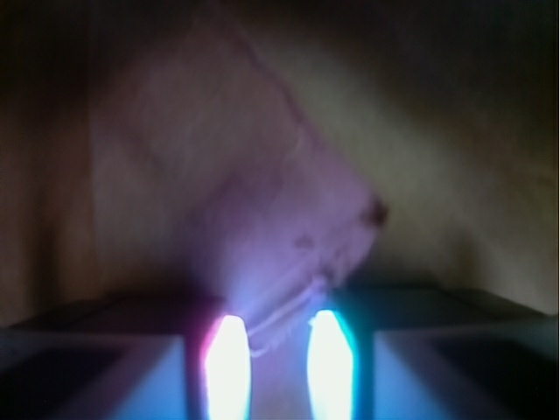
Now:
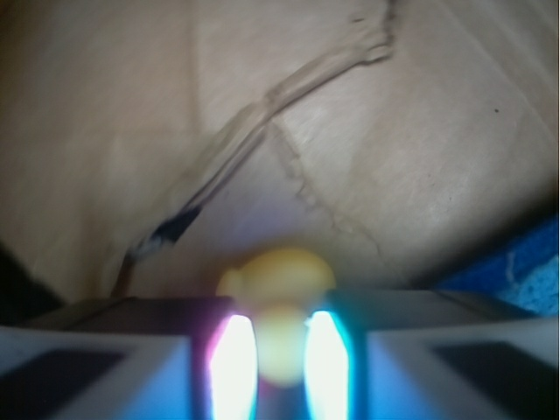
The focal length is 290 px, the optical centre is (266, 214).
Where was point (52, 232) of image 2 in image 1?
out of view
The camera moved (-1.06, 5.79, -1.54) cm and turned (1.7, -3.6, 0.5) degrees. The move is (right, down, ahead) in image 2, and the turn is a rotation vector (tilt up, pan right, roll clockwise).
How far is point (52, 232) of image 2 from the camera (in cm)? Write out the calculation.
Same point in image 1: out of view, so can't triangulate
Depth ≈ 8.1 cm
